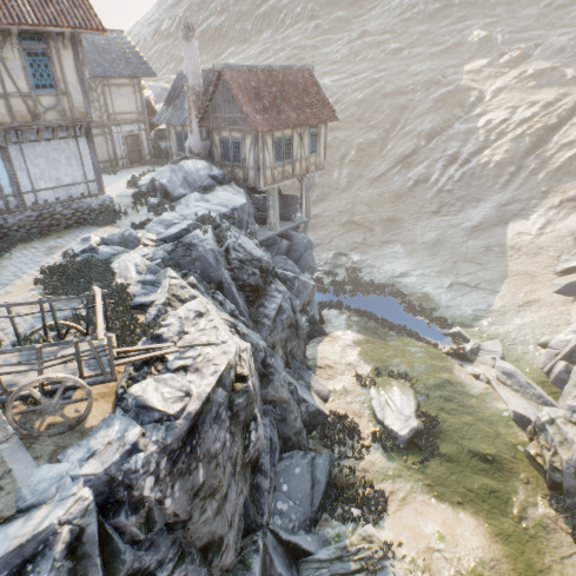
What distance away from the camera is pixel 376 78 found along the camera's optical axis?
58544mm

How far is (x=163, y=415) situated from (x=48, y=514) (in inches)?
73.0

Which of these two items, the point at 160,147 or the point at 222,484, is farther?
the point at 160,147

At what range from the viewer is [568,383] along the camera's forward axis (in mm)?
18881

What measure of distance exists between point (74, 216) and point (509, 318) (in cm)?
2582

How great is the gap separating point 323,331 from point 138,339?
51.3 ft

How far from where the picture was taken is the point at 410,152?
4416 cm

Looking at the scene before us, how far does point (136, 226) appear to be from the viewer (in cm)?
1464

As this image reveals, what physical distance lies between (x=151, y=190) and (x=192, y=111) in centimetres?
545

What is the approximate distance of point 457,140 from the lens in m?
42.9

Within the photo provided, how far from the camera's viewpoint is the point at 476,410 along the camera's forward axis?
18030 millimetres

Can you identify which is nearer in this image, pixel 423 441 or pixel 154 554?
pixel 154 554

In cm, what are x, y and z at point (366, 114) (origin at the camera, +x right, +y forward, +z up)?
(1092, 5177, 2431)

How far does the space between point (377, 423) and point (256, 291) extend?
7.55 m

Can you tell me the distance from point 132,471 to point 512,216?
122 ft

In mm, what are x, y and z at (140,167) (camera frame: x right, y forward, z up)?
(-10579, 26098, 8677)

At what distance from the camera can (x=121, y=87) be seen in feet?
79.4

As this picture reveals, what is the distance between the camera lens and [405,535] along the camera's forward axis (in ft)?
39.4

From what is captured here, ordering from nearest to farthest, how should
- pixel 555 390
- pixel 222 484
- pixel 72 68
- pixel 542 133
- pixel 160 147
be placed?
pixel 222 484, pixel 72 68, pixel 555 390, pixel 160 147, pixel 542 133

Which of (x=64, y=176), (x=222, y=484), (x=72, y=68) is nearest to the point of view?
(x=222, y=484)

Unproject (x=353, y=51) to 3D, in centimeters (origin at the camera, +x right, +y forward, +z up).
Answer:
(1245, 6979, 4523)

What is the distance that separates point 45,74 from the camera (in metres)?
12.4

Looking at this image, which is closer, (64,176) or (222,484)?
(222,484)
